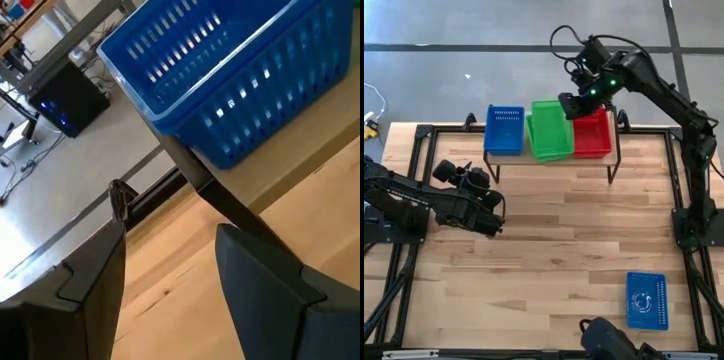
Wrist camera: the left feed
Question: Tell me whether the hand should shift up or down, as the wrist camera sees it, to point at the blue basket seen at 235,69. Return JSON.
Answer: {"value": "up"}

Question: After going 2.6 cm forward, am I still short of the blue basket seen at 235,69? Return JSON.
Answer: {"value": true}

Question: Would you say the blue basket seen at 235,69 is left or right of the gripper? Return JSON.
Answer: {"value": "right"}

